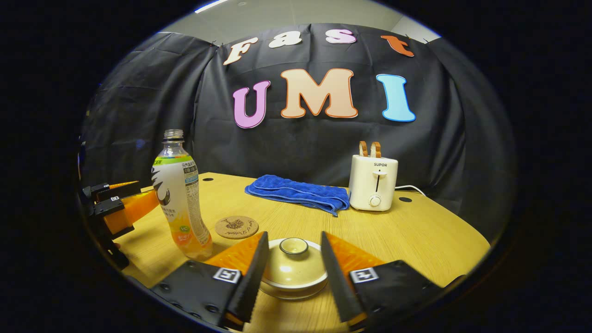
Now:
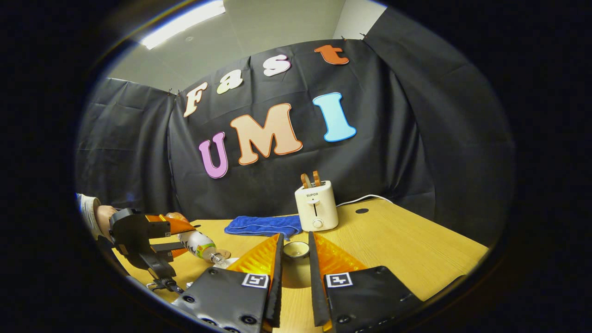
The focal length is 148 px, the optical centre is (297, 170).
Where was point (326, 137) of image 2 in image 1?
[385, 113]
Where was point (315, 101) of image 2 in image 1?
[379, 77]
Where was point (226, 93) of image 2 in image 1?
[280, 48]
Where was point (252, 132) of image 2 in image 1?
[304, 87]
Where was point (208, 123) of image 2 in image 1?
[251, 72]
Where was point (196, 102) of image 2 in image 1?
[241, 53]
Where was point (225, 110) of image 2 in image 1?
[276, 62]
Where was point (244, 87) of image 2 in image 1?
[302, 46]
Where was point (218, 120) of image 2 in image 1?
[264, 70]
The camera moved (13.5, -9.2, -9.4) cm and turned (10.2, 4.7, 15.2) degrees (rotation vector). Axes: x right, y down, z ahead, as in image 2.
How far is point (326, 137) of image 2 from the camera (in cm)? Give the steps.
Match in image 1: (385, 113)
Lens distortion: too large to triangulate
Estimated depth ≈ 74.7 cm
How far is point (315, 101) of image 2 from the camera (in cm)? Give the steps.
Match in image 1: (379, 77)
Lens distortion: too large to triangulate
Estimated depth ≈ 77.8 cm
